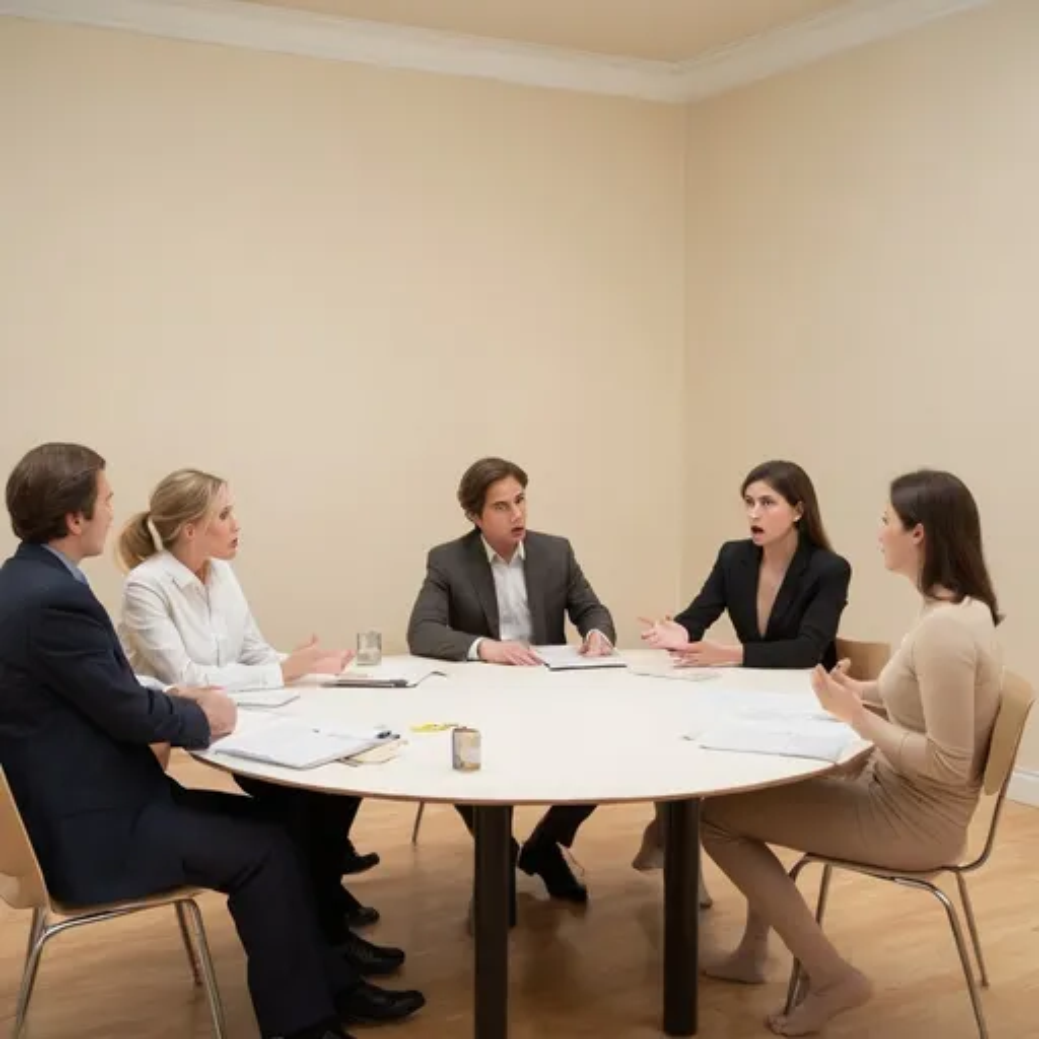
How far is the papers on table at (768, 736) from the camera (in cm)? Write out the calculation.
Endpoints: (710, 726), (859, 741)
Actual size ≈ 32.9 cm
Size in the image = √((859 − 710)² + (741 − 726)²) = 150 px
Focal length ≈ 1310 px
Depth = focal length × actual size / size in the image = 1310 × 32.9 / 150 = 287.3 cm
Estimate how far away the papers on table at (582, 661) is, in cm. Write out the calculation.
Endpoints: (538, 660), (619, 655)
Actual size ≈ 24.4 cm
Size in the image = √((619 − 538)² + (660 − 655)²) = 81 px
Depth = focal length × actual size / size in the image = 1310 × 24.4 / 81 = 394.6 cm
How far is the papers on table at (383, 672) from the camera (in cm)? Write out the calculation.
Endpoints: (327, 676), (445, 675)
Actual size ≈ 33.2 cm
Size in the image = √((445 − 327)² + (676 − 675)²) = 118 px
Depth = focal length × actual size / size in the image = 1310 × 33.2 / 118 = 368.6 cm
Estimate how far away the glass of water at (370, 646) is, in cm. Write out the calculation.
Endpoints: (368, 631), (368, 666)
Actual size ≈ 10.4 cm
Size in the image = 666 − 631 = 35 px
Depth = focal length × actual size / size in the image = 1310 × 10.4 / 35 = 389.3 cm
